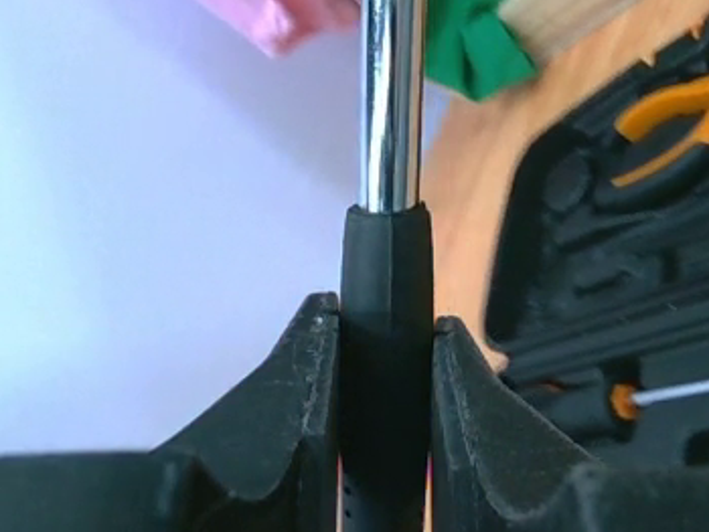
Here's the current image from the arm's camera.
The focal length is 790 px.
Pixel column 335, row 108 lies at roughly 699 millimeters from the camera.
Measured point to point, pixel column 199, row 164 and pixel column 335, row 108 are 130 millimeters apart.
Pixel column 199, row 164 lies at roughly 663 millimeters from the camera.
